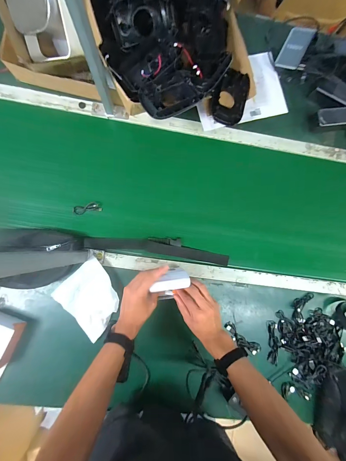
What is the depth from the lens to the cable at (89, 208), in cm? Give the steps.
Edges: (72, 211), (102, 205)
Real size parallel to the image plane ≈ 8.8 cm
Size in the image = sqrt((102 - 72)^2 + (211 - 205)^2) = 31 px
Focal length ≈ 230 px
Distance from the camera = focal length * real size / size in the image = 230 * 8.8 / 31 = 65.3 cm
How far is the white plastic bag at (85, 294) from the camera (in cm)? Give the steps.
Edges: (62, 281), (105, 329)
Real size parallel to the image plane ≈ 17.9 cm
Size in the image = sqrt((105 - 62)^2 + (329 - 281)^2) = 64 px
Distance from the camera = focal length * real size / size in the image = 230 * 17.9 / 64 = 64.3 cm
